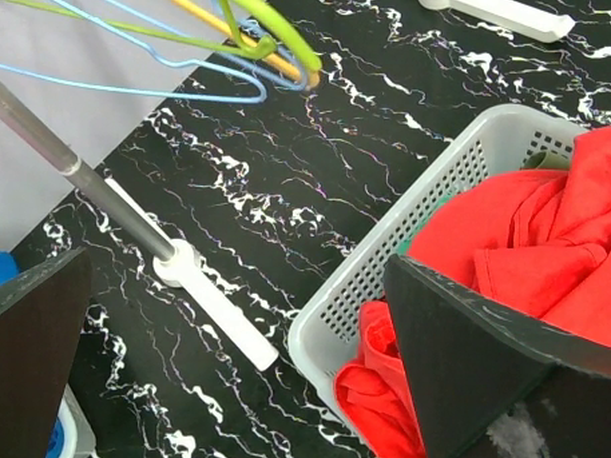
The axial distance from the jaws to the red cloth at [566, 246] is 11.7 centimetres.
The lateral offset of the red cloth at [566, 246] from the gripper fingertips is 21.6 centimetres right.
